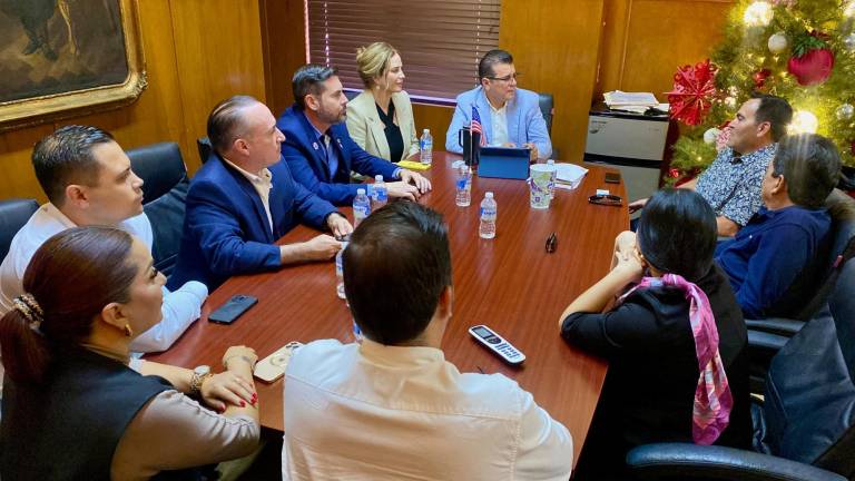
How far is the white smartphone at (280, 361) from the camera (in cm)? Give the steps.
Edges: (253, 375), (303, 344)
Physical span across the line of sight ≈ 13.4 cm
Apparent span = √((303 - 253)² + (375 - 344)²) = 59 px
Focal length ≈ 590 px
Depth = focal length × physical span / apparent span = 590 × 13.4 / 59 = 134.0 cm
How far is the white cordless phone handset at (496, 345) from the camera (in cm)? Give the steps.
Edges: (471, 326), (522, 364)
Physical span across the line of sight ≈ 15.3 cm
Apparent span = √((522 - 471)² + (364 - 326)²) = 64 px
Depth = focal length × physical span / apparent span = 590 × 15.3 / 64 = 141.0 cm
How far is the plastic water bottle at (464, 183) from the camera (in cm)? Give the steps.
Edges: (464, 165), (462, 207)
Physical span across the line of sight ≈ 17.8 cm
Apparent span = √((464 - 462)² + (207 - 165)²) = 42 px
Depth = focal length × physical span / apparent span = 590 × 17.8 / 42 = 250.0 cm
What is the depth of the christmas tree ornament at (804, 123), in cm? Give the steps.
Edges: (788, 126), (818, 126)
Physical span across the line of sight ≈ 15.0 cm
Apparent span = 818 - 788 = 30 px
Depth = focal length × physical span / apparent span = 590 × 15.0 / 30 = 295.0 cm
